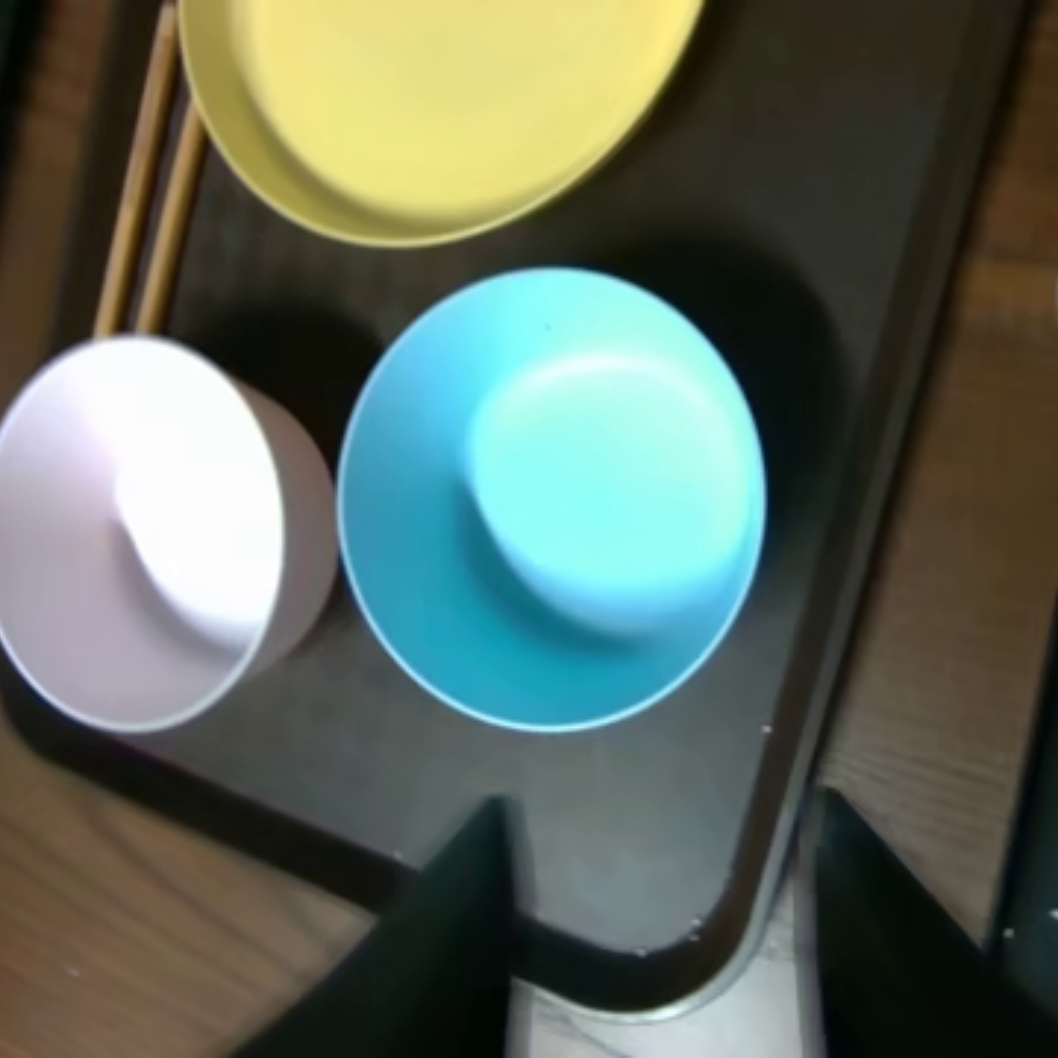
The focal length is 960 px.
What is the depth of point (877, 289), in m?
0.268
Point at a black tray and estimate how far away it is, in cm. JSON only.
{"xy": [774, 207], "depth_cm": 27.6}
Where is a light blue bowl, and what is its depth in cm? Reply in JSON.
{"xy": [551, 456], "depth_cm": 29.4}
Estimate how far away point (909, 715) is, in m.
0.267
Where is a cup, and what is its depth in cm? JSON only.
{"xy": [154, 518], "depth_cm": 34.0}
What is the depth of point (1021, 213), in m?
0.258
